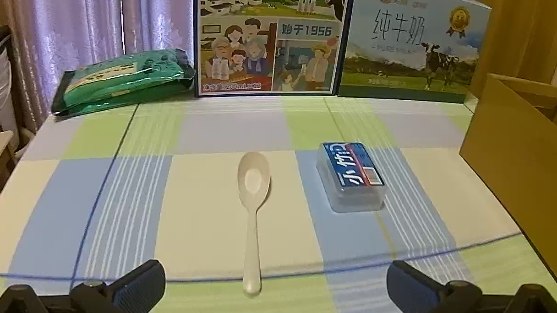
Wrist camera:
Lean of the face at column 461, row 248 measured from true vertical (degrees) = 90 deg
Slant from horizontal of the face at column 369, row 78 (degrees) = 88 deg
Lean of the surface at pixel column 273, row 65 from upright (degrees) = 2 deg
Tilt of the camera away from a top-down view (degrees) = 54 deg
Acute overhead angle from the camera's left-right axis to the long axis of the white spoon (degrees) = 84 deg
